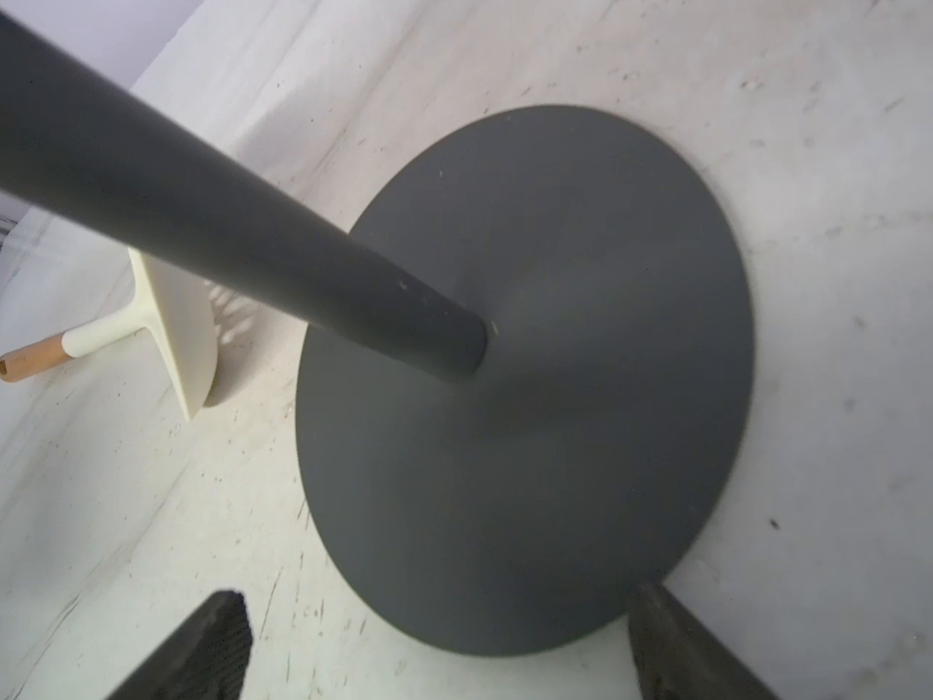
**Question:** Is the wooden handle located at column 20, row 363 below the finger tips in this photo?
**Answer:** No

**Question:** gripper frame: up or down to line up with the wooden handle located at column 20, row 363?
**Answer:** Down

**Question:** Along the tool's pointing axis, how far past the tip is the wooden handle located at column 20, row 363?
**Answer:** Approximately 24.5 cm

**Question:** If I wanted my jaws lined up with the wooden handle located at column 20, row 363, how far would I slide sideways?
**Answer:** Left: 30.3 cm

